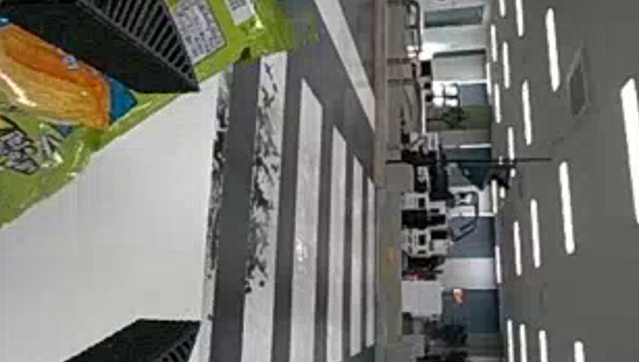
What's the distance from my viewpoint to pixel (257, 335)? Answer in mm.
~2527 mm

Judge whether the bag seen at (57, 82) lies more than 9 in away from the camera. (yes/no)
yes

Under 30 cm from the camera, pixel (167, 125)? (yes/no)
no

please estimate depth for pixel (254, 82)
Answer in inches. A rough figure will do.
~106 in

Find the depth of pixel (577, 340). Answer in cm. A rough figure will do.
~551 cm

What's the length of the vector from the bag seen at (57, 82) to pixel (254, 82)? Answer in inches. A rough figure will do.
~92 in

